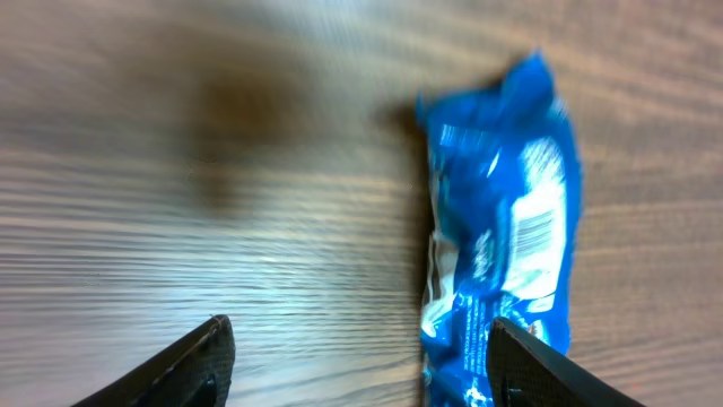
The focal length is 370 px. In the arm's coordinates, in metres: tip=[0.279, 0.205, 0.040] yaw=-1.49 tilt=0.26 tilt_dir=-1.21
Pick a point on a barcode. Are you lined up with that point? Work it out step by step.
Barcode: pixel (533, 236)
Going straight down, the gripper lands at: (327, 251)
Gap right in the picture ≈ 0.062 m
Gap up in the picture ≈ 0.014 m
Picture right, in the arm's axes = (cos(yaw), sin(yaw)) = (cos(-1.49), sin(-1.49)) = (0.081, -0.997)
Picture up, in the arm's axes = (-sin(yaw), cos(yaw)) = (0.997, 0.081)
Move = gap right × picture right + gap up × picture up = 0.062 × (0.081, -0.997) + 0.014 × (0.997, 0.081) = (0.019, -0.061) m
Target = tip + move = (0.279, 0.205) + (0.019, -0.061) = (0.298, 0.144) m
Distance to move = √(0.019² + (-0.061)²) = 0.064 m
Lined up (within 0.02 m)? 0.064 ≥ 0.02, so no
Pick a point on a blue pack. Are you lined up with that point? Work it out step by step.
Blue pack: pixel (505, 179)
Going straight down, the gripper lands at: (327, 251)
Gap right in the picture ≈ 0.052 m
Gap up in the picture ≈ 0.033 m
Picture right, in the arm's axes = (cos(yaw), sin(yaw)) = (cos(-1.49), sin(-1.49)) = (0.081, -0.997)
Picture up, in the arm's axes = (-sin(yaw), cos(yaw)) = (0.997, 0.081)
Move = gap right × picture right + gap up × picture up = 0.052 × (0.081, -0.997) + 0.033 × (0.997, 0.081) = (0.037, -0.049) m
Target = tip + move = (0.279, 0.205) + (0.037, -0.049) = (0.316, 0.156) m
Distance to move = √(0.037² + (-0.049)²) = 0.061 m
Lined up (within 0.02 m)? 0.061 ≥ 0.02, so no
